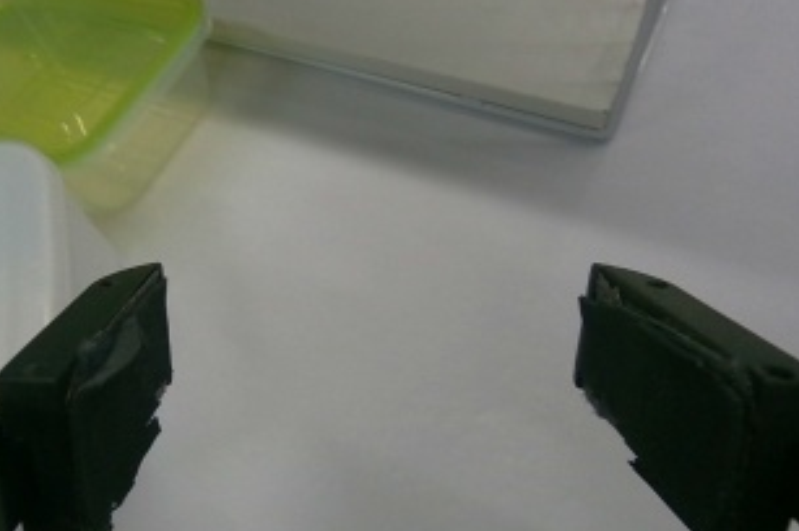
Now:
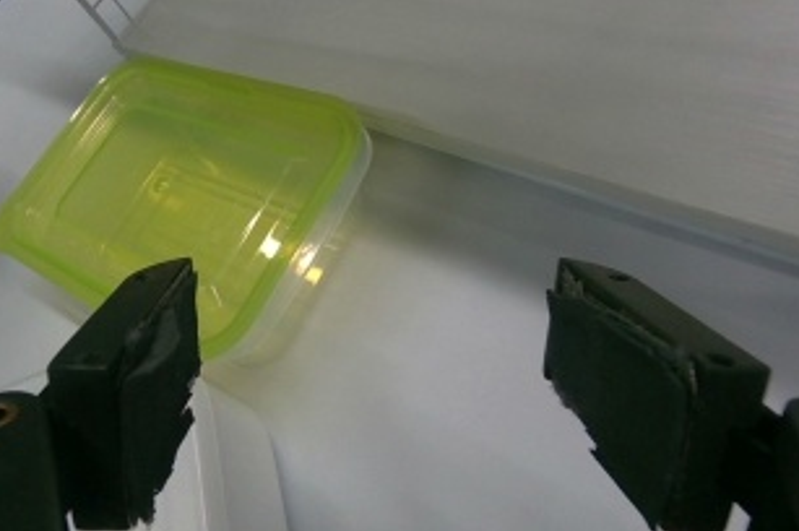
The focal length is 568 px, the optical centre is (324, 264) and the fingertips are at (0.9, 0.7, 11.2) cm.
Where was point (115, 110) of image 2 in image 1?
out of view
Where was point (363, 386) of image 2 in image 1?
[200, 222]
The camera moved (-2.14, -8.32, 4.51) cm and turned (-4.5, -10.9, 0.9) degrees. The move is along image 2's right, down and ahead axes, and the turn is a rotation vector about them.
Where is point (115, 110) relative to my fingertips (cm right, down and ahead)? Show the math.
In image 1: out of view, so can't triangulate
Depth ~ 26.5 cm
Right of the camera = (x - centre x) * depth / focal length = (115 - 324) * 26.5 / 568 = -9.8 cm
Down from the camera = (y - centre y) * depth / focal length = (110 - 264) * 26.5 / 568 = -7.2 cm
From the fingertips = (right, down, depth) - fingertips = (-9.8, -7.2, 26.5) - (0.9, 0.7, 11.2) = (-10.7, -7.9, 15.3) cm
Is that point where the fingertips would close? no
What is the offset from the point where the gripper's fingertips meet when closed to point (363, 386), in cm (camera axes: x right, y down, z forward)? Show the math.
In image 1: (200, 222)
Lens distortion: small
Corrected for the turn = (200, 222) rotated by (4.5, 10.9, -0.9) degrees = (308, 179)
Parallax in y = 179 - 386 = -207 px
Pixels from centre = 179 - 264 = -85 px
Depth = (focal length * move down - pixels from centre * move ahead) / parallax = (568 * (-8.32) - (-85) * 4.51) / (-207) = (-4725.76 - (-383.35)) / (-207) = -4342.41 / (-207) = 21.0 cm
Right of the camera = (x - centre x) * depth / focal length = (363 - 324) * 21.0 / 568 = 1.4 cm
Down from the camera = (y - centre y) * depth / focal length = (386 - 264) * 21.0 / 568 = 4.5 cm
From the fingertips = (right, down, depth) - fingertips = (1.4, 4.5, 21.0) - (0.9, 0.7, 11.2) = (0.5, 3.8, 9.8) cm
Is that point where the fingertips would close? no
